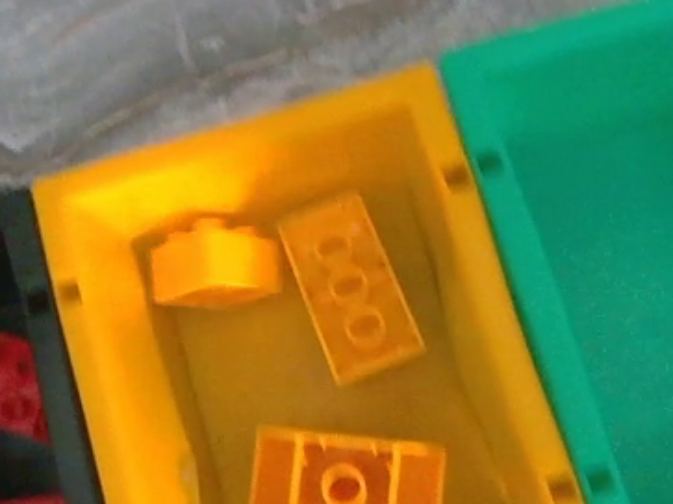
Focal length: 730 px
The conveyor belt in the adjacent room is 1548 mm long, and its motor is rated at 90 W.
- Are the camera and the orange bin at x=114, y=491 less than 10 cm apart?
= no
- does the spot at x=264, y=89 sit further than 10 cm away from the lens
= yes
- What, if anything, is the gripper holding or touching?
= Nothing visible.
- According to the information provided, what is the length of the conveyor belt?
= The conveyor belt is 1548 mm long.
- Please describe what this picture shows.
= The picture shows a yellow-orange bin containing a few toy building bricks of a similar colour, with a green bin to its right and a dark bin holding red objects to its left.
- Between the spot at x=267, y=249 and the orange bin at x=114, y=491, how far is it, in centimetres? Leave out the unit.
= 9.6
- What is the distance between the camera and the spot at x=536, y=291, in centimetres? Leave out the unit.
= 19.3
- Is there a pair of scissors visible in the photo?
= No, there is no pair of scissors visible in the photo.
